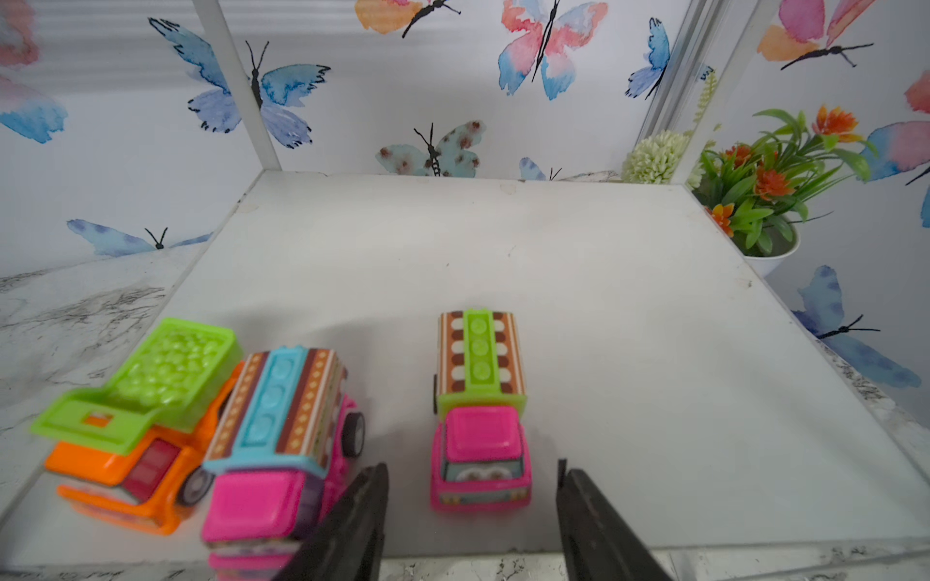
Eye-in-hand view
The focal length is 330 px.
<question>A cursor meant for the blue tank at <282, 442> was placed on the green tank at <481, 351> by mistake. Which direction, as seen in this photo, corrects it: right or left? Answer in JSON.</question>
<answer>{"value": "left"}</answer>
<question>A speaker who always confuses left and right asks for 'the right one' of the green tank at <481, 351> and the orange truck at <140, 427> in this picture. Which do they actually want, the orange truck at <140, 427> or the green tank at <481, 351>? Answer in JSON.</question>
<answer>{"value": "the orange truck"}</answer>
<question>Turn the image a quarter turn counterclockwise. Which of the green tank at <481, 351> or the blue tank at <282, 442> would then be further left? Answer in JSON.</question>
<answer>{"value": "the green tank"}</answer>
